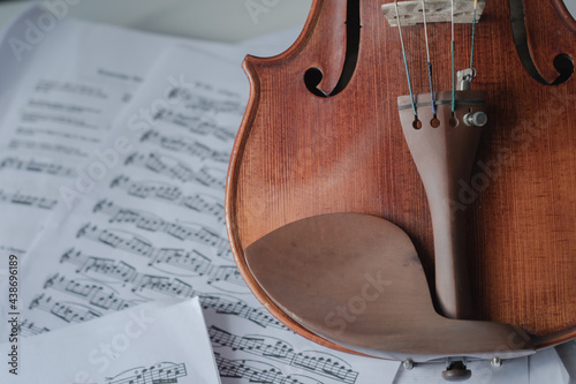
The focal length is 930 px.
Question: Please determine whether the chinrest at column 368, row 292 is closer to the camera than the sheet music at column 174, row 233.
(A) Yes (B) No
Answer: A

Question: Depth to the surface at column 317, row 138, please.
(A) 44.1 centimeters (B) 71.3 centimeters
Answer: A

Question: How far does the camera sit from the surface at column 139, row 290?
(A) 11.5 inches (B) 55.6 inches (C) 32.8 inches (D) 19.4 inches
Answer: D

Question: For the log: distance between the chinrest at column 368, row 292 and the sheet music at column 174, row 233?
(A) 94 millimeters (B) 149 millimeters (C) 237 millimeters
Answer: B

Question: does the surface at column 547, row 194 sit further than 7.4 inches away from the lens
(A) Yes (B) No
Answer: A

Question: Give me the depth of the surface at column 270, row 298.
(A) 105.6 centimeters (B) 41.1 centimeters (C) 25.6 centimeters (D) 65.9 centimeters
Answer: B

